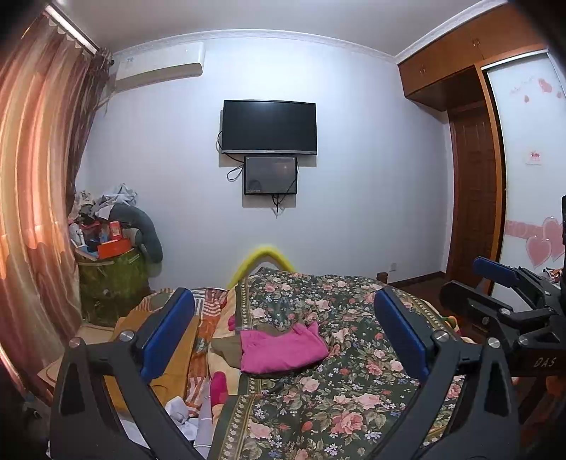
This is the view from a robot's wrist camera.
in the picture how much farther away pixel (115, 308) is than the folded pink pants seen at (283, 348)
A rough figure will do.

56 centimetres

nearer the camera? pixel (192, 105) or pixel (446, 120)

Pixel (192, 105)

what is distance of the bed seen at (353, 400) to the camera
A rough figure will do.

32 centimetres

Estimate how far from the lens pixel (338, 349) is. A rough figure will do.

52 centimetres

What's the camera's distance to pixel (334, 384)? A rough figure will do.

39 centimetres

